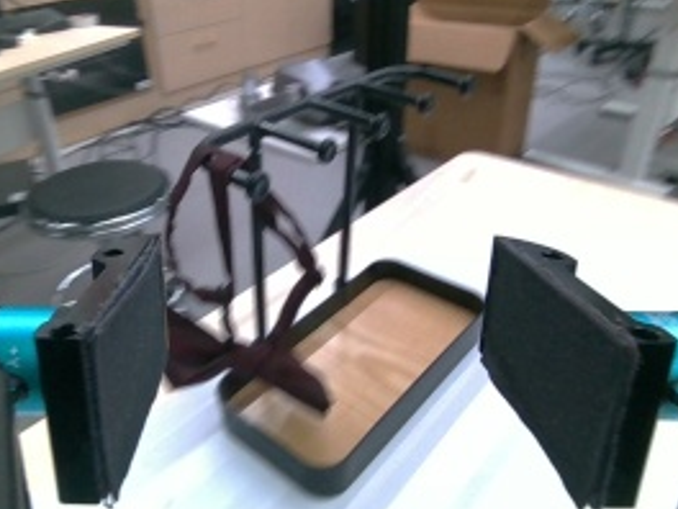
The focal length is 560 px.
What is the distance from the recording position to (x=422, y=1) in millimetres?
2202

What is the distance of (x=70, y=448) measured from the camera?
0.07 meters

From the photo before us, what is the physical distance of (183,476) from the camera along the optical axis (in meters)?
0.33

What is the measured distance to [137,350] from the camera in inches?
3.25

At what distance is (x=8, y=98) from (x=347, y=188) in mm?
1650

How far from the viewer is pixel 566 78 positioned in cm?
314.4

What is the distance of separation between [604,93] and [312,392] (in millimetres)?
3023

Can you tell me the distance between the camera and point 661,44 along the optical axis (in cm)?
180.2

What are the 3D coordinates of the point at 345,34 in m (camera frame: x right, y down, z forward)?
(0.029, -1.399, 3.563)

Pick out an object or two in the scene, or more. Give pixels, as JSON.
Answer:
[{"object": "bow tie", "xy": [242, 361]}]

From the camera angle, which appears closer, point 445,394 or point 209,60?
point 445,394

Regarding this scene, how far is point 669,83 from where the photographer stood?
1.82 meters

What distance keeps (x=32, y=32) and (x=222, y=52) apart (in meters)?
1.58

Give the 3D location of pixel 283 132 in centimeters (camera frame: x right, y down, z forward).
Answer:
(-2.9, -6.2, 28.2)

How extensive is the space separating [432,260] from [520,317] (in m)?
0.45

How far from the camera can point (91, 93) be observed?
246.6cm

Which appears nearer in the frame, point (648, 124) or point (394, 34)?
point (394, 34)
